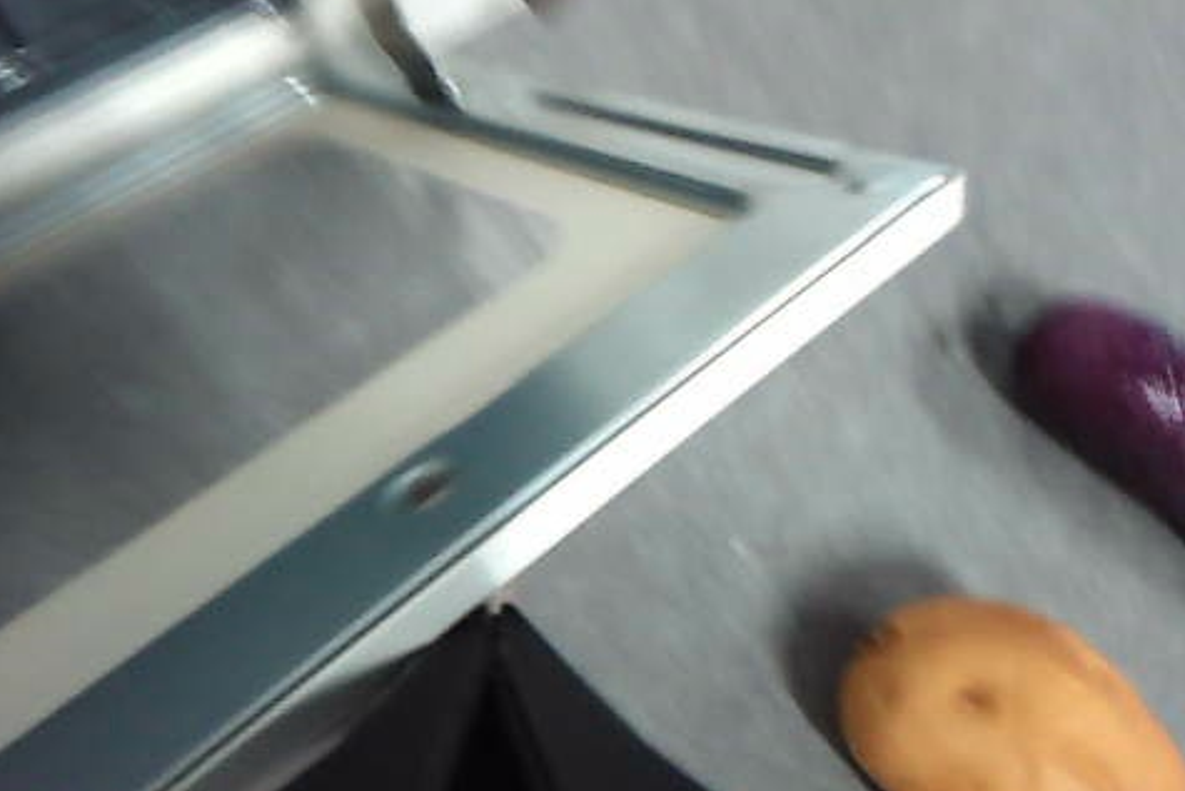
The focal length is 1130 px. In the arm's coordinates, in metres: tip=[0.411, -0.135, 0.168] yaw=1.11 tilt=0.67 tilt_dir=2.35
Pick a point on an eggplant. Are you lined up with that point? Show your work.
Eggplant: pixel (1131, 395)
Where the gripper would land, going straight down: (327, 715)
Error right in the image ≈ 0.240 m
Error up in the image ≈ 0.093 m
Image right, in the arm's axes = (cos(yaw), sin(yaw)) = (cos(1.11), sin(1.11)) = (0.445, 0.896)
Image up, in the arm's axes = (-sin(yaw), cos(yaw)) = (-0.896, 0.445)
Move = error right * image right + error up * image up = 0.240 * (0.445, 0.896) + 0.093 * (-0.896, 0.445) = (0.023, 0.256) m
New position = tip + move = (0.411, -0.135) + (0.023, 0.256) = (0.434, 0.121) m
Distance to move = sqrt(0.023^2 + 0.256^2) = 0.257 m
Lined up (within 0.02 m)? 0.257 >= 0.02, so no
